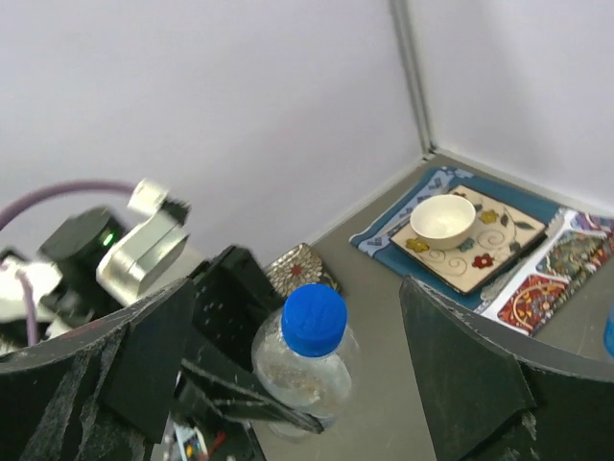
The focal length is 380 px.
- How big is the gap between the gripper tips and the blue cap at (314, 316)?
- about 3.0 cm
